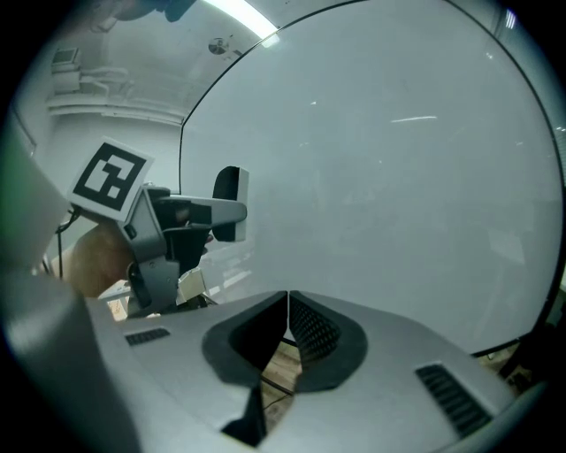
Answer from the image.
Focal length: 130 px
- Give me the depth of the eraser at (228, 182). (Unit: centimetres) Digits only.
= 18.1
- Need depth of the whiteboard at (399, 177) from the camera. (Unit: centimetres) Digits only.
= 13.3
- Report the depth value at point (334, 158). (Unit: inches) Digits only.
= 6.9
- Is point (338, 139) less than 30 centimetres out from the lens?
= Yes
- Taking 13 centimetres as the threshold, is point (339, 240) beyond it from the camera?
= Yes
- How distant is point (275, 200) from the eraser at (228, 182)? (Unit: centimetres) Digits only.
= 8.8
